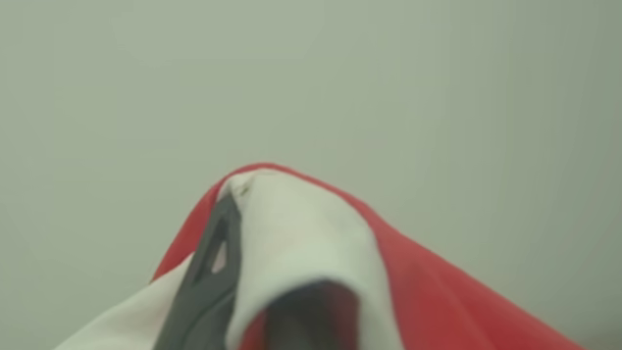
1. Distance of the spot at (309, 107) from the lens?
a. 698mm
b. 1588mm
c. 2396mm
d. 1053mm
a. 698mm
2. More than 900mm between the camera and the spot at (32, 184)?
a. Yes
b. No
b. No
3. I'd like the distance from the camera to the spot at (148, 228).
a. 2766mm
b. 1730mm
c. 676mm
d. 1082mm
c. 676mm
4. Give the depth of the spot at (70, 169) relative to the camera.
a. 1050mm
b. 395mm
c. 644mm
c. 644mm
